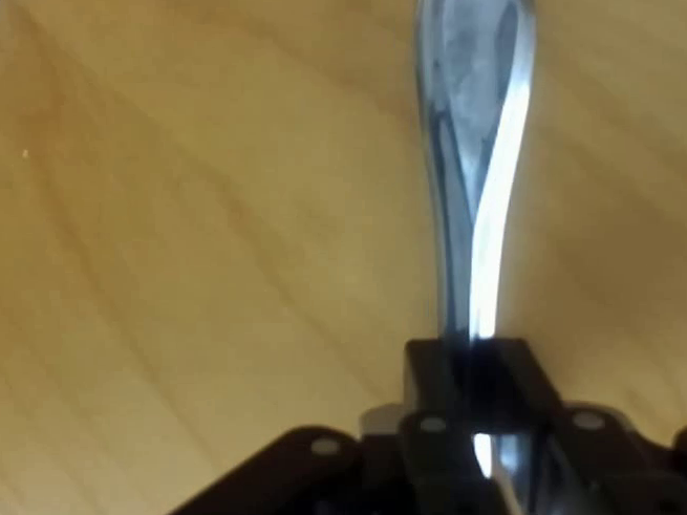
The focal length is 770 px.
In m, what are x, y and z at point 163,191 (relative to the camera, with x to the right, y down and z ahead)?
(-0.048, -0.017, 0.206)

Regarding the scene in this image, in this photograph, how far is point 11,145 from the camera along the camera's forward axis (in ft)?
0.736

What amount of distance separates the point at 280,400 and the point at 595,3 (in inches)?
4.62

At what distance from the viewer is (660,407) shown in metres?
0.163

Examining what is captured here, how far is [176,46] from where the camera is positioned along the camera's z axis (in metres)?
0.202

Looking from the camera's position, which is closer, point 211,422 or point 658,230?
point 658,230

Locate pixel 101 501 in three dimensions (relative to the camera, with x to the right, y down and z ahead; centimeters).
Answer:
(-7.1, 7.1, 22.0)

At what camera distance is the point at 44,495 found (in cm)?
22.8

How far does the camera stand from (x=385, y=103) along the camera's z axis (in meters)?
0.181

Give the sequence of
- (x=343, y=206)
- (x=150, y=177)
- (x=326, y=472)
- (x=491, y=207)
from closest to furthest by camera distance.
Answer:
(x=326, y=472)
(x=491, y=207)
(x=343, y=206)
(x=150, y=177)

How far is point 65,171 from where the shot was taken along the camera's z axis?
21.8 centimetres

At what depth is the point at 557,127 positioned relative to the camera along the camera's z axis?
168mm

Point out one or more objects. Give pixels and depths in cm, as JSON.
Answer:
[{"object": "silver knife", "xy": [474, 145], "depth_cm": 15.5}]

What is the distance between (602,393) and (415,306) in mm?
46

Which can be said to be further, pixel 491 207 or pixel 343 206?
pixel 343 206

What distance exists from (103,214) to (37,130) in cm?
3.3

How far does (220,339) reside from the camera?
20.2cm

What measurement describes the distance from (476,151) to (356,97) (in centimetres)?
4.1
